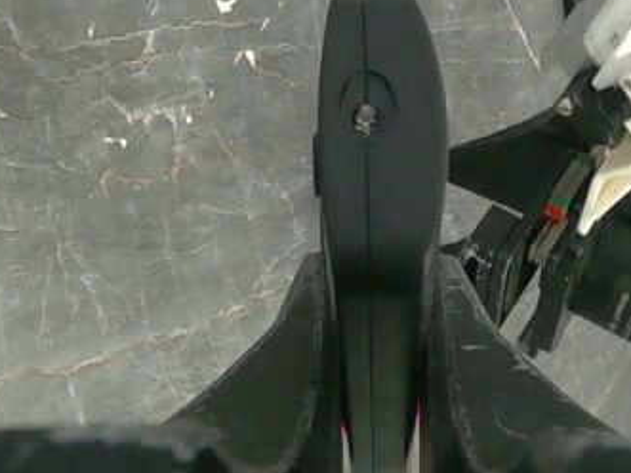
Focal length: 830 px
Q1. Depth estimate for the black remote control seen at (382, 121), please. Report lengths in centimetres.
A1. Somewhere near 9 cm.

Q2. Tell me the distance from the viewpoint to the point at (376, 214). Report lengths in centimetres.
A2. Looks like 9 cm.

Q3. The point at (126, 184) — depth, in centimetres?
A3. That's 33 cm.

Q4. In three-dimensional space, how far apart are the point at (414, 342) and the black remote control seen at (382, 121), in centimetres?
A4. Around 3 cm, point to point.

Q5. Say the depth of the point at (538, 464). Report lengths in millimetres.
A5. Approximately 34 mm.

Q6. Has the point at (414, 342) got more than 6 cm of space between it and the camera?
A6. Yes

